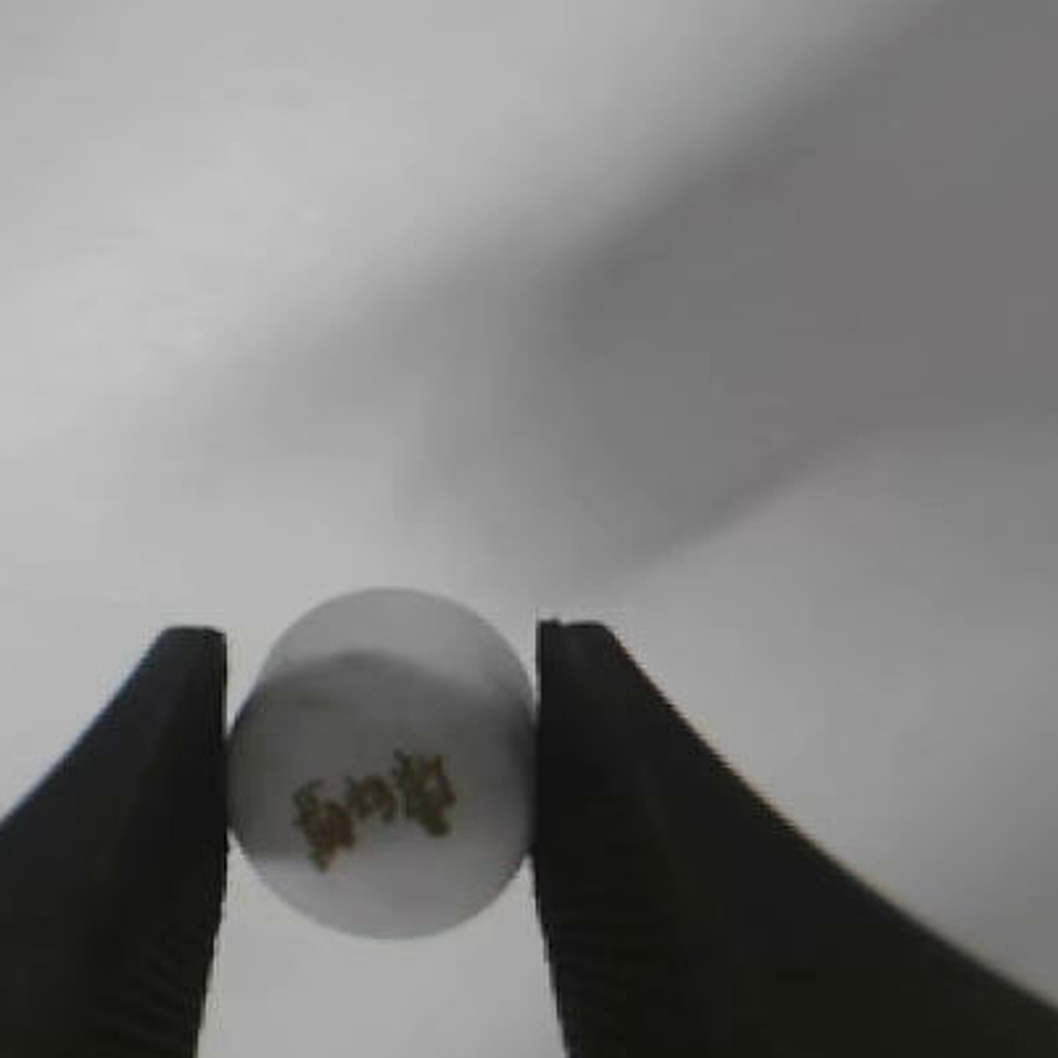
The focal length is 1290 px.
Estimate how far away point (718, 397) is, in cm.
15.3
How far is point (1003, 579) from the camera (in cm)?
15.5
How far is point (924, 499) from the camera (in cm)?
15.3
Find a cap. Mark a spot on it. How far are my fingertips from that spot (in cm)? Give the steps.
Where the fingertips would meet: pixel (386, 724), depth ≈ 12.1 cm
Cap: pixel (386, 763), depth ≈ 11.5 cm
Forward = object depth - fingertip depth = 11.5 - 12.1 = -0.6 cm
Right of the fingertips ≈ 0.0 cm
Down from the fingertips ≈ 0.2 cm
Distance = sqrt(forward^2 + right^2 + down^2) = sqrt((-0.6)^2 + 0.0^2 + 0.2^2) = 0.6 cm
